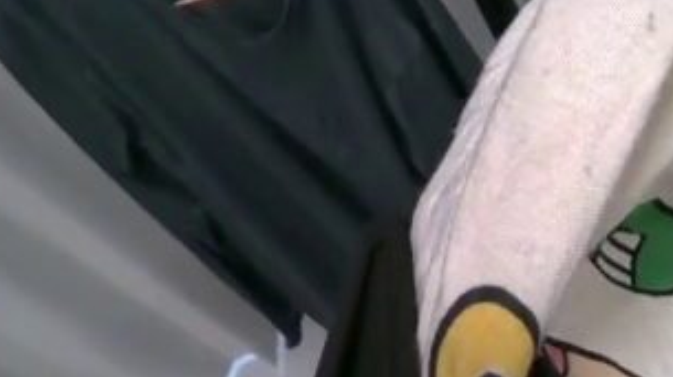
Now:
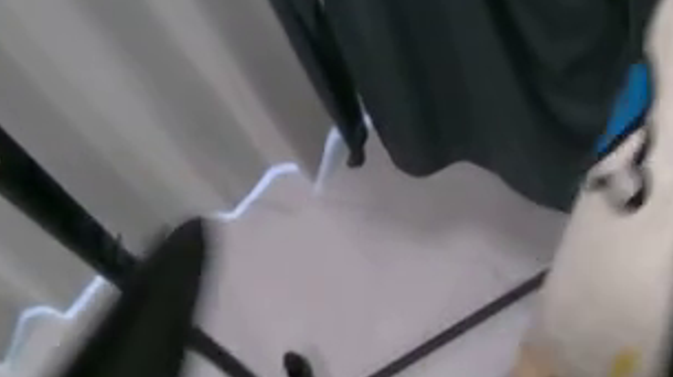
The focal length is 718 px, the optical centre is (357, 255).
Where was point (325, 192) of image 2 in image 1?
[287, 371]
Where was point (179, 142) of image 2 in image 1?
[140, 370]
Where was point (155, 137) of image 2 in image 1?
[116, 374]
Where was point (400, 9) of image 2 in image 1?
[280, 230]
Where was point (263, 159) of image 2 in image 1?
[224, 358]
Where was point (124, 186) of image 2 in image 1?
out of view
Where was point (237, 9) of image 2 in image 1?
[157, 240]
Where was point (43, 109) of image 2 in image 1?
out of view
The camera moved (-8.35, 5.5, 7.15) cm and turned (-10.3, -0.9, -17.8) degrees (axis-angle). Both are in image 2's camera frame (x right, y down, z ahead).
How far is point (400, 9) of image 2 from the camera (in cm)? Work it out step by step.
Match in image 1: (280, 230)
Lens distortion: small
Corrected for the turn = (280, 230) rotated by (10.3, 0.9, 17.8) degrees = (321, 79)
Disparity in x = 321 − 400 = -79 px
Pixels from centre = 321 − 357 = -36 px
Depth = (focal length × move right − pixels from centre × move ahead) / disparity = (718 × (-8.35) − (-36) × 7.15) / (-79) = (-5995.3 − (-257.4)) / (-79) = -5737.9 / (-79) = 72.6 cm
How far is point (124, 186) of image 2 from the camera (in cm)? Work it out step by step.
Match in image 1: out of view, so can't triangulate
Depth by eye ≈ 141.9 cm
